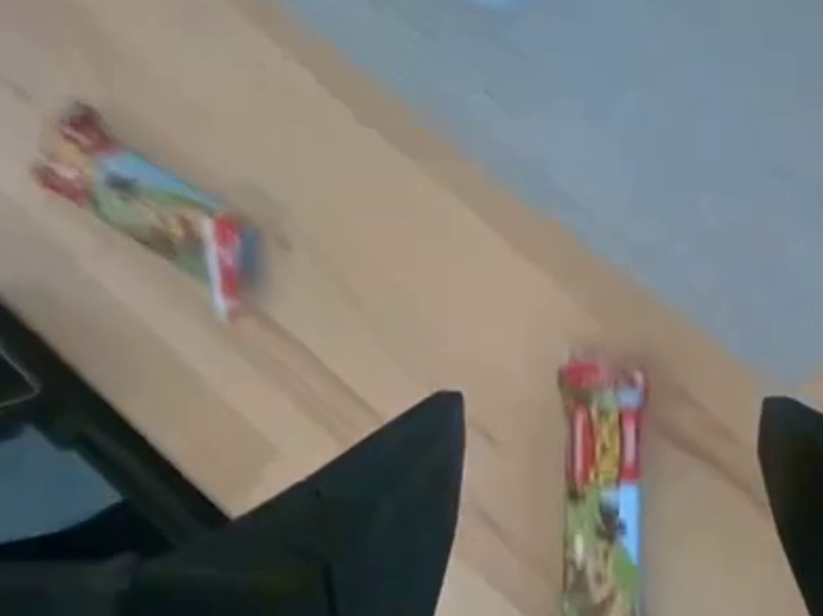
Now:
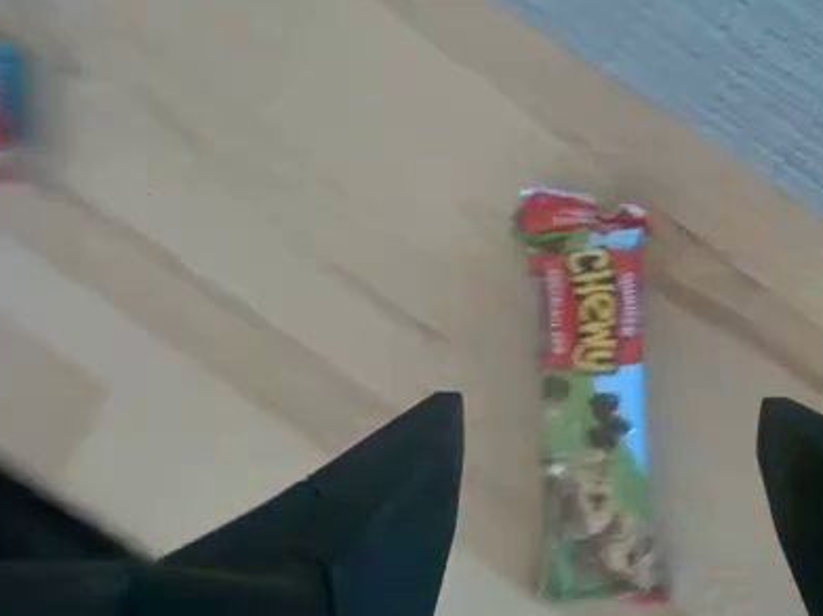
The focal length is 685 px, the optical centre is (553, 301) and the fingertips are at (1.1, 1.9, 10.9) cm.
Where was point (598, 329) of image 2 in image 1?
[608, 457]
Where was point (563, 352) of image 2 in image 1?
[582, 469]
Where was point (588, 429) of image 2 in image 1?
[595, 526]
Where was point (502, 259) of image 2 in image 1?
[548, 399]
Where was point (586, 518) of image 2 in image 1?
[591, 591]
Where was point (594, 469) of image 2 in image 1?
[598, 555]
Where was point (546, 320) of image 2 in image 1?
[573, 447]
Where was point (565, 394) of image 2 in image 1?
[582, 500]
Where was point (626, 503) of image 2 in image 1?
[619, 584]
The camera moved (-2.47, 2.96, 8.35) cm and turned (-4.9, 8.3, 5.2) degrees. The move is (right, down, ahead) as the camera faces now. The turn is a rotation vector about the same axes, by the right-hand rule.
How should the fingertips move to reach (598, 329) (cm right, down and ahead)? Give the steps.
In image 1: (608, 457)
Lens distortion: small
Corrected for the turn = (608, 457) rotated by (4.9, -8.3, -5.2) degrees = (520, 395)
Shift in x = 520 - 598 = -78 px
Pixels from centre = 520 - 553 = -33 px
Depth = (focal length × move right - pixels from centre × move ahead) / shift = (685 × (-2.47) - (-33) × 8.35) / (-78) = (-1691.95 - (-275.55)) / (-78) = -1416.4 / (-78) = 18.2 cm
Right of the camera = (x - centre x) × depth / focal length = (598 - 553) × 18.2 / 685 = 1.2 cm
Down from the camera = (y - centre y) × depth / focal length = (329 - 301) × 18.2 / 685 = 0.7 cm
From the fingertips = (right, down, depth) - fingertips = (1.2, 0.7, 18.2) - (1.1, 1.9, 10.9) = (0.1, -1.2, 7.3) cm
Between the fingers? no
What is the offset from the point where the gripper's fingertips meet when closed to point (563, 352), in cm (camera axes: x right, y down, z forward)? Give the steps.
In image 1: (582, 469)
Lens distortion: small
Corrected for the turn = (582, 469) rotated by (4.9, -8.3, -5.2) degrees = (495, 410)
Shift in x = 495 - 563 = -68 px
Pixels from centre = 495 - 553 = -58 px
Depth = (focal length × move right - pixels from centre × move ahead) / shift = (685 × (-2.47) - (-58) × 8.35) / (-68) = (-1691.95 - (-484.3)) / (-68) = -1207.65 / (-68) = 17.8 cm
Right of the camera = (x - centre x) × depth / focal length = (563 - 553) × 17.8 / 685 = 0.3 cm
Down from the camera = (y - centre y) × depth / focal length = (352 - 301) × 17.8 / 685 = 1.3 cm
From the fingertips = (right, down, depth) - fingertips = (0.3, 1.3, 17.8) - (1.1, 1.9, 10.9) = (-0.8, -0.6, 6.9) cm
Between the fingers? no
